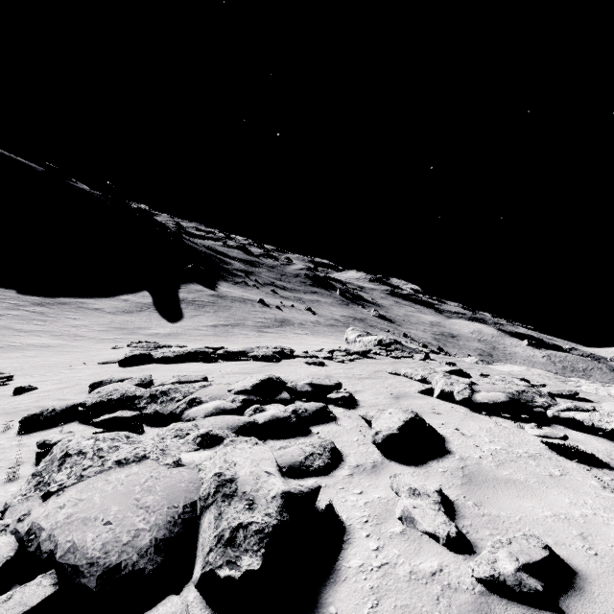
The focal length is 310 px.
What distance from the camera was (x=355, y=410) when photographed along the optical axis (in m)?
6.72

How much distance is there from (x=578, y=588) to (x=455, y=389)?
514 centimetres

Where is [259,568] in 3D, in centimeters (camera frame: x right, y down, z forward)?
(-37, 202, 238)

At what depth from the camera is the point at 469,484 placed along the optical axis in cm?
359

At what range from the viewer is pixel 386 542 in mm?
2721

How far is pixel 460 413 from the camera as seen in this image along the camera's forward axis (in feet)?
21.1

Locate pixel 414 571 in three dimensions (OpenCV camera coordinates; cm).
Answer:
(85, 208, 242)

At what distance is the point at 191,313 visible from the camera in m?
47.1

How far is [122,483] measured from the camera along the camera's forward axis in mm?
3158

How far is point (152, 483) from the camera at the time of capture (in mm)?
3162

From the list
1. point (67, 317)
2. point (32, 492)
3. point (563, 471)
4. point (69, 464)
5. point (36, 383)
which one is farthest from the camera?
point (67, 317)

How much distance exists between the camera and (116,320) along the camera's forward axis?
36406mm

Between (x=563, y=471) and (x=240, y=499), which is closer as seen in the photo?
(x=240, y=499)

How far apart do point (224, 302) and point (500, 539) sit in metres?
58.3

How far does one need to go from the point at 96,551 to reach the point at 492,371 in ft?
65.7

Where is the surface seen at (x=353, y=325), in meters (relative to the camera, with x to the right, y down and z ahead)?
(11.74, 4.72, 77.44)

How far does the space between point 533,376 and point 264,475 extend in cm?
2408

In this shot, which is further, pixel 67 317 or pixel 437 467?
pixel 67 317

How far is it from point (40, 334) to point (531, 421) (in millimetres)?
33475

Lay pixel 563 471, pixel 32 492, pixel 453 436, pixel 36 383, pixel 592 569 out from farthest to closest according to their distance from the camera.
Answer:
1. pixel 36 383
2. pixel 453 436
3. pixel 563 471
4. pixel 32 492
5. pixel 592 569

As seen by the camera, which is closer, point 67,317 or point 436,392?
point 436,392

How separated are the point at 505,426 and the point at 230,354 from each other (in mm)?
11166

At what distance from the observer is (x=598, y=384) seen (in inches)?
729
